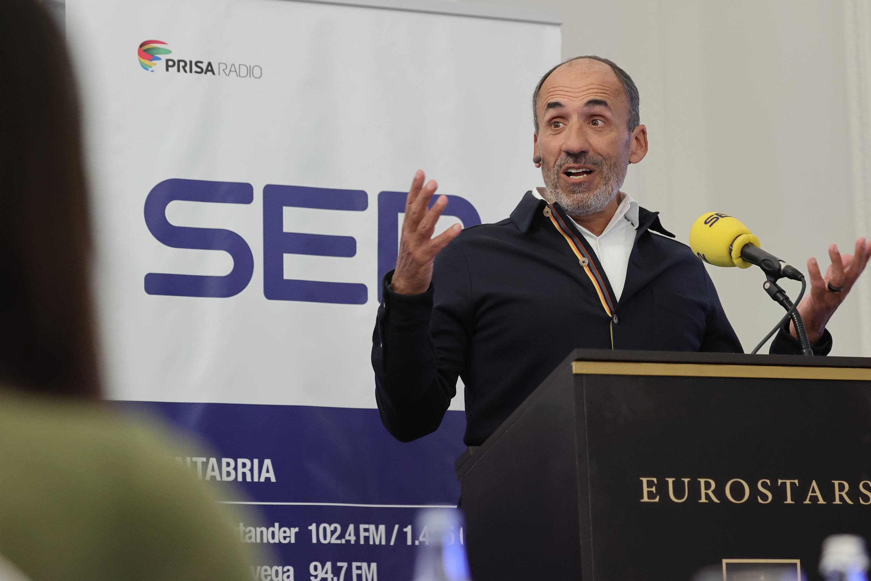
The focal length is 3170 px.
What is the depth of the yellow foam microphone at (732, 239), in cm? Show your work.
Opposite edges: (689, 246), (802, 274)
Real span parallel to the image plane ≈ 15.5 cm
Span in pixels = √((802 - 689)² + (274 - 246)²) = 116 px
Distance = focal length × real span / span in pixels = 3170 × 15.5 / 116 = 423.6 cm
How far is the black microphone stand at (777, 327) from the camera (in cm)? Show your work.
Opposite edges: (803, 275), (803, 351)
Real span parallel to the image plane ≈ 10.0 cm
Span in pixels = 351 - 275 = 76 px
Distance = focal length × real span / span in pixels = 3170 × 10.0 / 76 = 417.1 cm
